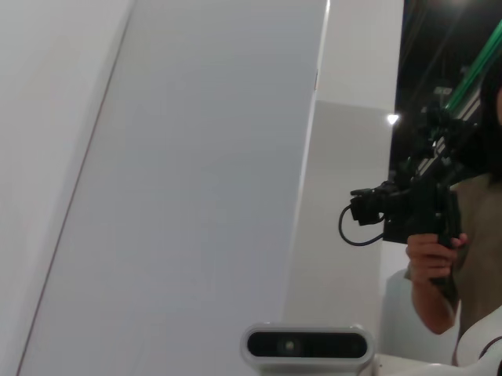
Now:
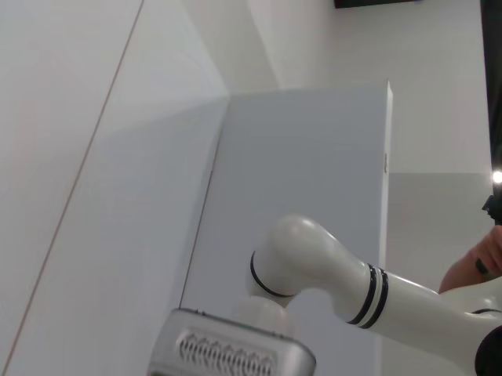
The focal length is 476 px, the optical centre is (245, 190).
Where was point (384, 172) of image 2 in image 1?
[314, 89]
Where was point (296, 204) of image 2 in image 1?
[214, 113]
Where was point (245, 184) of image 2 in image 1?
[156, 82]
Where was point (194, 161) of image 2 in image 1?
[95, 44]
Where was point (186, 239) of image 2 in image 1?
[79, 138]
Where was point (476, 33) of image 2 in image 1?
out of view
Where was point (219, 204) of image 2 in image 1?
[122, 102]
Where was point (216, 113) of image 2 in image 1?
out of view
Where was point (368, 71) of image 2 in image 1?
out of view
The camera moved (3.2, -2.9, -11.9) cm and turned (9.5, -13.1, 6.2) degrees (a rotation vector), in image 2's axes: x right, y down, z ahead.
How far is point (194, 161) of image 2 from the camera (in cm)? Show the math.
Match in image 1: (95, 44)
Lens distortion: small
Without the rotation = (95, 44) rotated by (-9.5, 13.1, -6.2) degrees = (202, 142)
Shift in y = 142 − 161 = -19 px
Pixels from centre = 142 − 190 = -48 px
Depth = (focal length × move down − pixels from centre × move ahead) / shift = (476 × (-2.9) − (-48) × (-11.9)) / (-19) = (-1380.4 − 571.2) / (-19) = -1951.6 / (-19) = 102.7 cm
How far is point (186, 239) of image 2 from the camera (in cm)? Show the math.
Match in image 1: (79, 138)
Lens distortion: small
Without the rotation = (79, 138) rotated by (-9.5, 13.1, -6.2) degrees = (194, 230)
Shift in y = 230 − 239 = -9 px, too small to triangulate
Depth ≈ 98.9 cm
